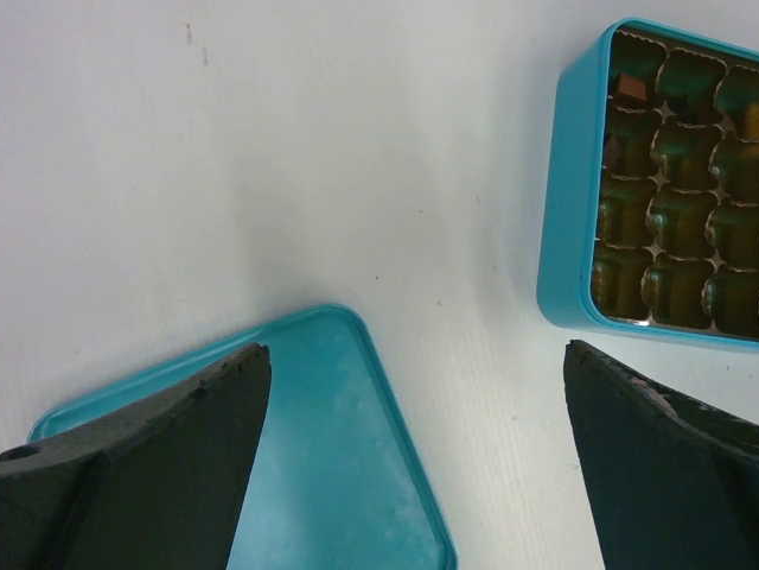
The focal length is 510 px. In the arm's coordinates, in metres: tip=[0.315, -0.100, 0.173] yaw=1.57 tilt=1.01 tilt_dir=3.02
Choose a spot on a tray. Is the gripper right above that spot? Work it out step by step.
Tray: at (342, 513)
Spot straight below the gripper: (367, 349)
Offset right in the picture ~ -0.014 m
Offset up in the picture ~ -0.094 m
Picture right, in the arm's axes = (cos(yaw), sin(yaw)) = (cos(1.57), sin(1.57)) = (0.001, 1.000)
Picture up, in the arm's axes = (-sin(yaw), cos(yaw)) = (-1.000, 0.001)
Move = offset right * picture right + offset up * picture up = -0.014 * (0.001, 1.000) + (-0.094) * (-1.000, 0.001) = (0.094, -0.014) m
New position = tip + move = (0.315, -0.100) + (0.094, -0.014) = (0.409, -0.114) m
Distance to move = sqrt(0.094**2 + (-0.014)**2) = 0.095 m
Lined up (within 0.02 m)? 0.095 >= 0.02, so no
